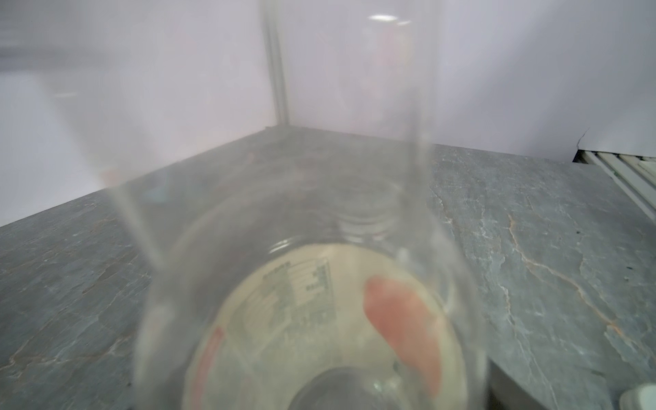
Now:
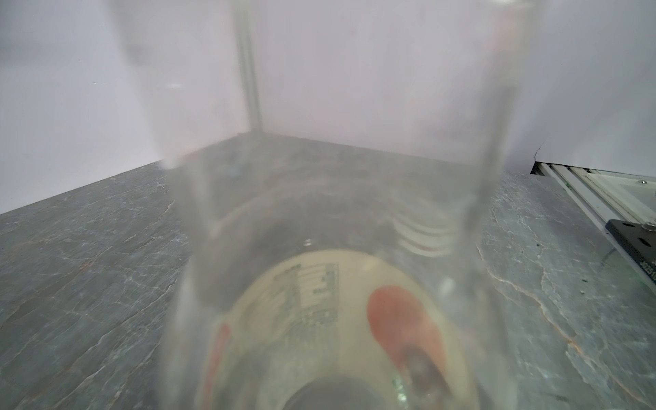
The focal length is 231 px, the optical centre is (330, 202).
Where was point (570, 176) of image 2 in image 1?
[619, 164]
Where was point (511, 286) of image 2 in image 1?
[547, 270]
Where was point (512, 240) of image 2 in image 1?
[549, 227]
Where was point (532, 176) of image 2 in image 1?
[574, 164]
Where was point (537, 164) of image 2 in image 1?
[580, 152]
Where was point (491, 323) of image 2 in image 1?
[525, 302]
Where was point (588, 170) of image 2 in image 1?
[641, 158]
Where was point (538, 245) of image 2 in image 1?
[578, 232]
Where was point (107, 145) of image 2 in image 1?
[158, 139]
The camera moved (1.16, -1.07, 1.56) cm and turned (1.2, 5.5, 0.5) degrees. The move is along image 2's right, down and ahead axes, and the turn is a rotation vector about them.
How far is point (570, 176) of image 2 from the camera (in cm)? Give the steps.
In image 1: (619, 164)
Lens distortion: small
With the camera's turn undone = (619, 164) rotated by (-1.2, -5.5, -0.5) degrees = (567, 170)
Disparity in y = 170 − 176 = -6 px, too small to triangulate
Depth by eye ≈ 42.1 cm
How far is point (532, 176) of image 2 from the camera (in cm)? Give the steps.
In image 1: (574, 164)
Lens distortion: small
With the camera's turn undone = (574, 164) rotated by (-1.2, -5.5, -0.5) degrees = (530, 170)
Disparity in y = 170 − 176 = -6 px, too small to triangulate
Depth by eye ≈ 41.4 cm
